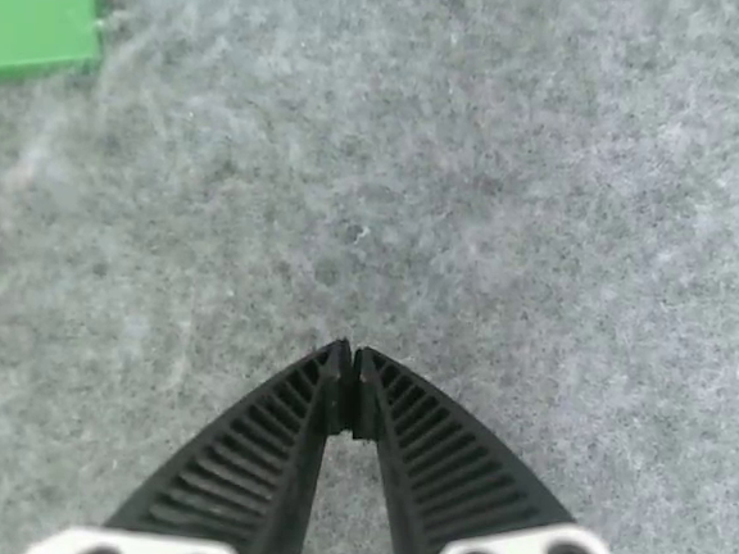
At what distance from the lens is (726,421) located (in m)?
0.146

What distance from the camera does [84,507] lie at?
131mm

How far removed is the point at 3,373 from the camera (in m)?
0.131

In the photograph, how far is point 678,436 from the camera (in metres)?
0.145

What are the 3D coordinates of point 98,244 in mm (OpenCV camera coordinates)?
(-61, -7, 134)

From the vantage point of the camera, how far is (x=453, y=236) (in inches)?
5.56

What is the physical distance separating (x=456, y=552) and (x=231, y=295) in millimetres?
82

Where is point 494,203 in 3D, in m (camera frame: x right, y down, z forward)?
(0.031, -0.018, 0.143)

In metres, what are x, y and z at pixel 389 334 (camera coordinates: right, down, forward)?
(0.005, 0.014, 0.139)

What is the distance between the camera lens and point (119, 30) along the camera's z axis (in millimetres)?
136

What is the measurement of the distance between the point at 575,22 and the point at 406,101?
5.0cm

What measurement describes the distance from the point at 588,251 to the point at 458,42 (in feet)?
0.204

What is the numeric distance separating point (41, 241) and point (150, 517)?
0.259 feet

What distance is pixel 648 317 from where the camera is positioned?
0.478 ft

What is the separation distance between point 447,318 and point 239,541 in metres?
0.077

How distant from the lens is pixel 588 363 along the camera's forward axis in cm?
14.3

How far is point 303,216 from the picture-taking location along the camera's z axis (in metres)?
0.138

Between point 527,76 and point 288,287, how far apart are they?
80 millimetres
